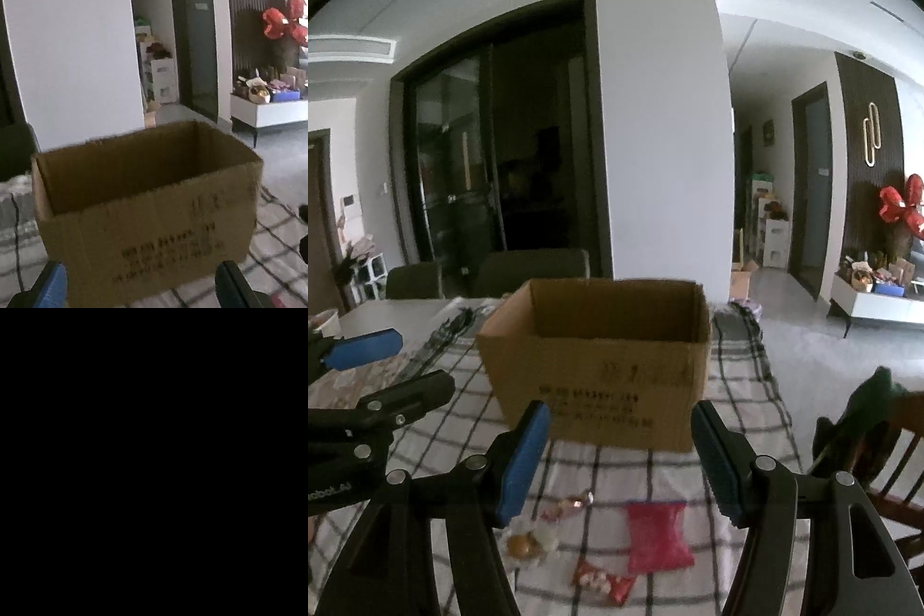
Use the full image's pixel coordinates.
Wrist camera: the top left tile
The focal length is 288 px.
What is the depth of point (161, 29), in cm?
339.8
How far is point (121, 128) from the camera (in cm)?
147.1
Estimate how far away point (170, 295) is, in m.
0.326
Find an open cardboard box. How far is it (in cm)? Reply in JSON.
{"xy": [149, 211], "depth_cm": 25.3}
